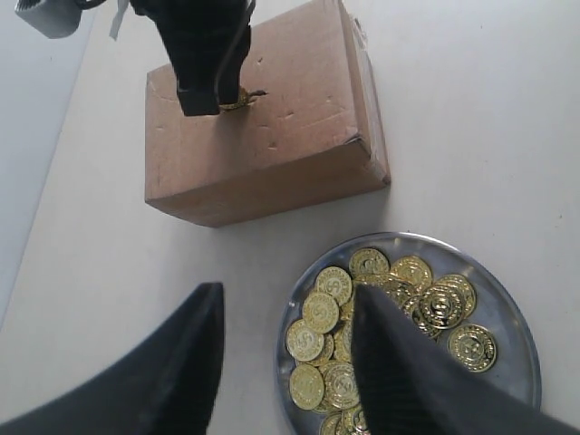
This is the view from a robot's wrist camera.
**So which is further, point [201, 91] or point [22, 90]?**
point [22, 90]

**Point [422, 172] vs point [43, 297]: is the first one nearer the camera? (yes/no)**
yes

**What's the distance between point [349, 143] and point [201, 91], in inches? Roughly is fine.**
4

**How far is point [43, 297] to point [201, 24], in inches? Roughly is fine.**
18

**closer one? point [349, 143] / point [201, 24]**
point [201, 24]

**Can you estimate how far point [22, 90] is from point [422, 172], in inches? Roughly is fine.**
21

